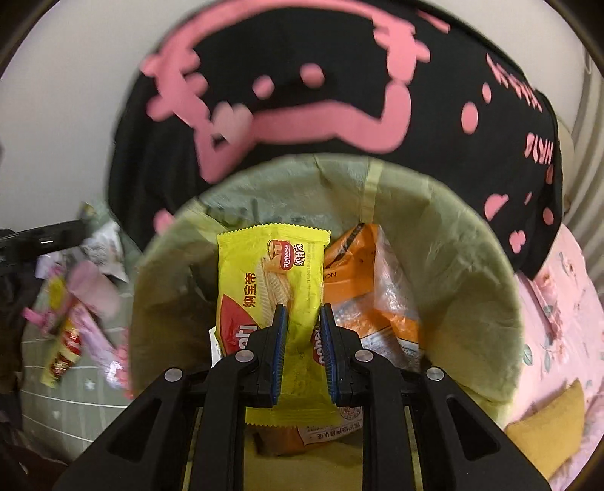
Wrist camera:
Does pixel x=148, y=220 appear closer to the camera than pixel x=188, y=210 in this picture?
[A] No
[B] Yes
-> [A]
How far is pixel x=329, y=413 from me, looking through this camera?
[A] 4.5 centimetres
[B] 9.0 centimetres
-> [B]
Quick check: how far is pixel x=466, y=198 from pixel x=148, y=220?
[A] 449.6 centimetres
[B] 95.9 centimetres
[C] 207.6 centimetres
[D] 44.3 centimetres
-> [D]
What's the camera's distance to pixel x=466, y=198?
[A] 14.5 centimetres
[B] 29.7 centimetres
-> [B]
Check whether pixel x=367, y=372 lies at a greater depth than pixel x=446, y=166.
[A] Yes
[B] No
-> [B]
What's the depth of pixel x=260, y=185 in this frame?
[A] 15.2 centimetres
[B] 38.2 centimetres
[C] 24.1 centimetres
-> [A]
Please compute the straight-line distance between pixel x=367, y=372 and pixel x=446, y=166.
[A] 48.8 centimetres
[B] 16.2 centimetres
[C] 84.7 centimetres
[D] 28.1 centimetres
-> [D]
